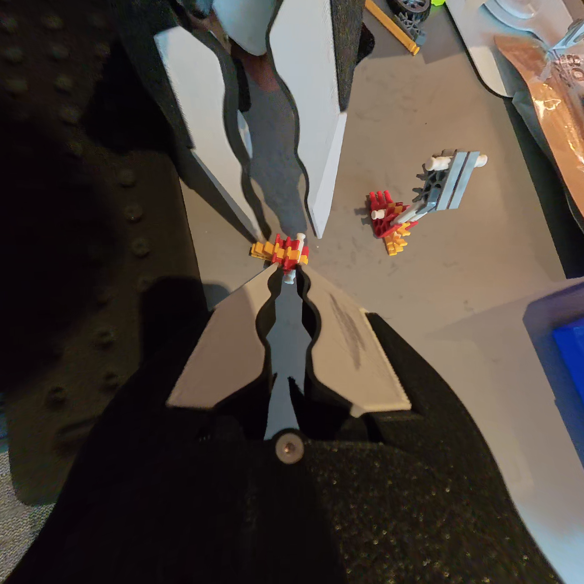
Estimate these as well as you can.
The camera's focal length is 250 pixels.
Looking at this photo, is pixel (204, 5) or pixel (232, 401) farther from where the picture was taken? Reply in plain English.
Answer:
That would be pixel (204, 5).
Looking at this photo, is pixel (144, 49) or pixel (102, 283) farther from where the picture was taken? Reply in plain English.
Answer:
That would be pixel (102, 283).
Looking at this photo, is pixel (413, 217) or pixel (430, 231) farther from where the picture was taken? Reply in plain English.
Answer:
That would be pixel (430, 231).
How far away does pixel (391, 322) sit from the point where this was shot? A rough figure will do. Reply in plain English.
Answer:
That's 18 centimeters.
Estimate the real-world distance between pixel (102, 283) and pixel (232, 401). A rough figure will do. Reply in plain English.
Answer:
I'd say 11 centimeters.
Next, the distance between pixel (204, 5) and pixel (430, 231). A rough figure will do. Reply in plain English.
Answer:
It's about 19 centimeters.
Give an estimate of the distance between pixel (144, 49) and pixel (413, 217). A rough figure will do. Reply in plain English.
Answer:
Straight line: 16 centimeters.
